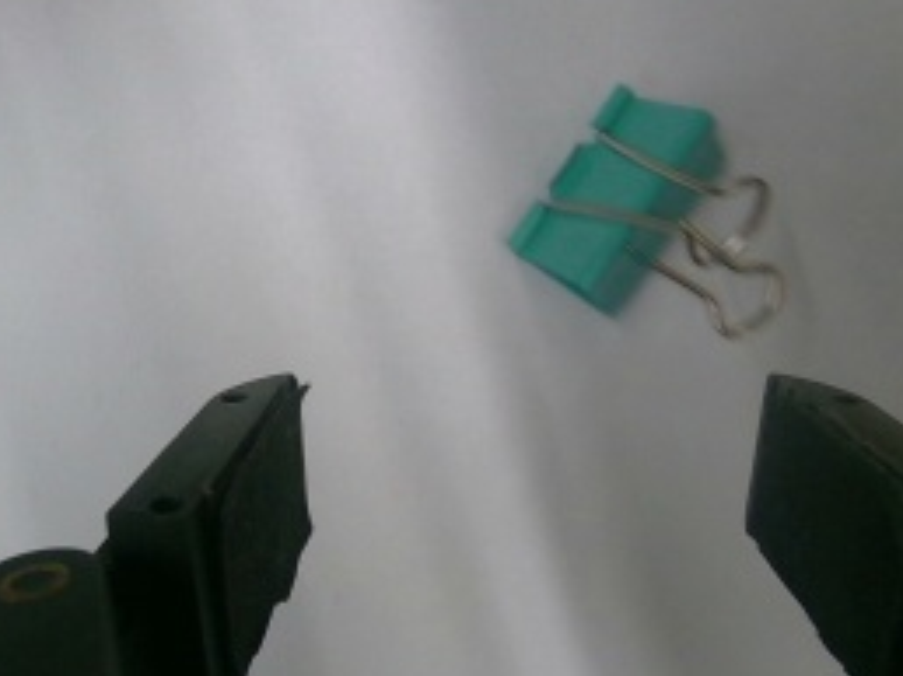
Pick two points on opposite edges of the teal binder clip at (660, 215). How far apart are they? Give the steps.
Physical span ≈ 5.6 cm
Edge pixels: (572, 157), (782, 297)
Apparent span = sqrt((782 - 572)^2 + (297 - 157)^2) = 252 px
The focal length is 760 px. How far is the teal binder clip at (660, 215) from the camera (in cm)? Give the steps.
Distance from the camera = focal length * physical span / apparent span = 760 * 5.6 / 252 = 16.9 cm
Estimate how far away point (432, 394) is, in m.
0.18
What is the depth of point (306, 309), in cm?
18.0
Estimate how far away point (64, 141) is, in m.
0.18
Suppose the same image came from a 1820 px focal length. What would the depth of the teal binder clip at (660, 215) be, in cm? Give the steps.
Distance from the camera = focal length * physical span / apparent span = 1820 * 5.6 / 252 = 40.4 cm
